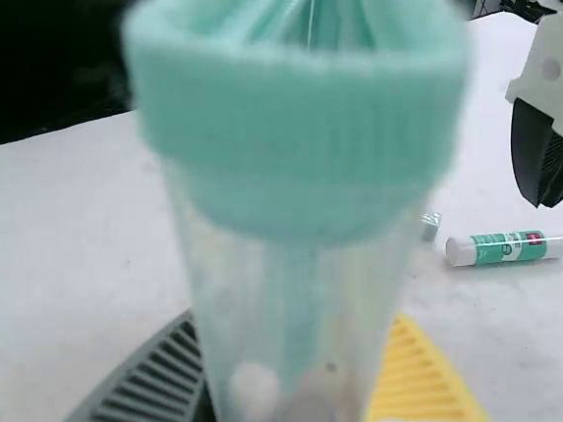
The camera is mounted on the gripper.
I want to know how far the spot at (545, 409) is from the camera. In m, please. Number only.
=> 0.226
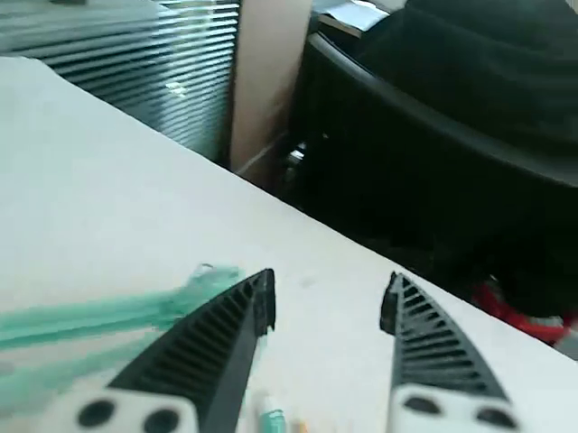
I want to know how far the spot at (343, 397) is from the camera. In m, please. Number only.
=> 0.360
